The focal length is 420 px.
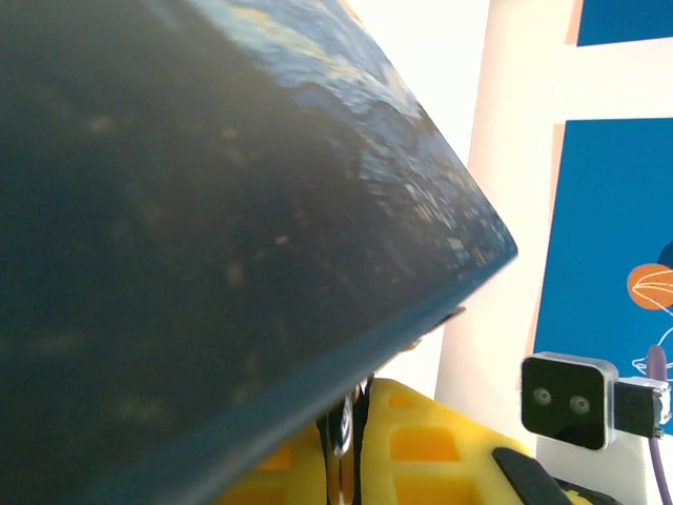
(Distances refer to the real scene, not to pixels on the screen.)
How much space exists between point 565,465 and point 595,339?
17.28 inches

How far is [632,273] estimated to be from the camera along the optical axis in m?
0.56

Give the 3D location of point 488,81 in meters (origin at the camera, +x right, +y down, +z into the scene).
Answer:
(0.246, -0.276, 0.667)

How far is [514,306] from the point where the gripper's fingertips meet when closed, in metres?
0.60

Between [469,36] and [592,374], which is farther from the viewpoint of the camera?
[469,36]

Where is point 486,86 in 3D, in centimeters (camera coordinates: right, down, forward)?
(24.2, -26.8, 66.8)

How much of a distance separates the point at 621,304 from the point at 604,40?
382mm

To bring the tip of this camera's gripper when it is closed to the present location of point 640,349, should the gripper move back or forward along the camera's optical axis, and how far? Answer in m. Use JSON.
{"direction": "forward", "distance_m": 0.460}

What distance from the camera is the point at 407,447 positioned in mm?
67

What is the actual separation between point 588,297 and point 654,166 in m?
0.20

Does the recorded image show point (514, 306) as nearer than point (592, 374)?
No

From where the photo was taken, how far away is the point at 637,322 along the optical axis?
55.6 centimetres

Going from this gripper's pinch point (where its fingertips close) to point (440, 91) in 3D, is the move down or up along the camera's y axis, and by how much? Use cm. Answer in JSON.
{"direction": "up", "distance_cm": 22.1}

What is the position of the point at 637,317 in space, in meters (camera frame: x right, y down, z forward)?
(0.409, 0.089, 0.557)

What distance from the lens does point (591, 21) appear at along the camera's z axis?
0.61 m

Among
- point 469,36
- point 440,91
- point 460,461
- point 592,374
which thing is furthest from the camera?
point 469,36

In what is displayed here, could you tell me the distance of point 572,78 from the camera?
0.61 meters

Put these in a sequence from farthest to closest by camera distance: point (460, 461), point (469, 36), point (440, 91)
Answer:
point (469, 36), point (440, 91), point (460, 461)

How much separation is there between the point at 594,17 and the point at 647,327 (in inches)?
17.83

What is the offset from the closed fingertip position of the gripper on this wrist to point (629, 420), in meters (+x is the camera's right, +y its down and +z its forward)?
(0.141, 0.047, 0.106)

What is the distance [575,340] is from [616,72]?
1.277 feet

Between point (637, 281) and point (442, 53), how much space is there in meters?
0.41

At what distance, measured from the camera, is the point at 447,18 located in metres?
0.47

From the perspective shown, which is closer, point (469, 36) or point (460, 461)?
point (460, 461)

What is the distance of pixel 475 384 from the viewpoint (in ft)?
2.13

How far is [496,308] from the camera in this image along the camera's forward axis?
641 millimetres

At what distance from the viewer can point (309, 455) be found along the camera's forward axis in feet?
0.20
